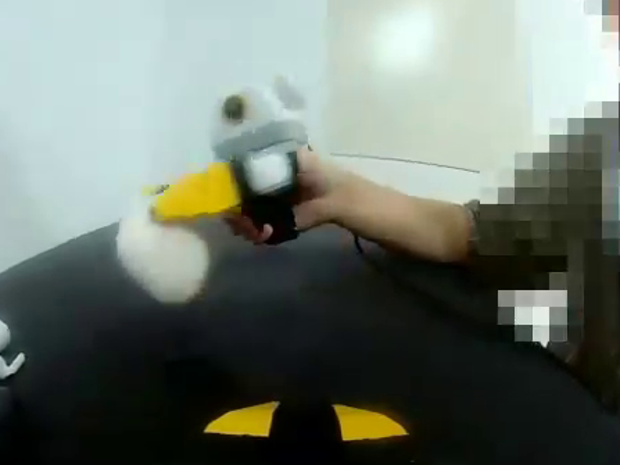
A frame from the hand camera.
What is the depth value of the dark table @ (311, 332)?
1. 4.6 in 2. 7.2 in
2
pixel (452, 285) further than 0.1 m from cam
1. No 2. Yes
2
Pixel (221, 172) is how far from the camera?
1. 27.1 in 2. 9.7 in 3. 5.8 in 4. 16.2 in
3
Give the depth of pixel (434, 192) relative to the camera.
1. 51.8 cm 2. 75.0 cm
2
